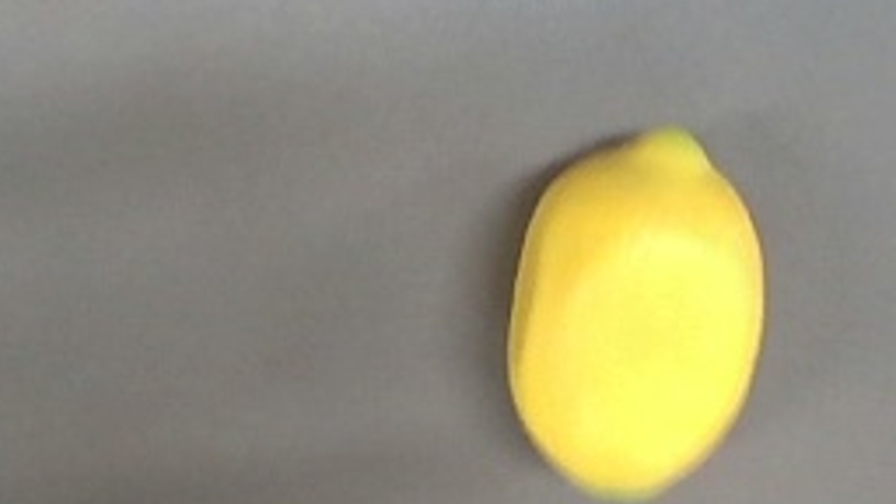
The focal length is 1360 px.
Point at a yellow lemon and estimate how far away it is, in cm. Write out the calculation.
Location: (638, 306)
Endpoints: (617, 499), (658, 130)
Size in pixels = √((658 − 617)² + (499 − 130)²) = 371 px
Real size ≈ 9.0 cm
Depth = focal length × real size / size in pixels = 1360 × 9.0 / 371 = 33.0 cm
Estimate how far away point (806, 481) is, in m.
0.368
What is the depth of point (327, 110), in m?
0.338
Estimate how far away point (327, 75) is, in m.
0.335
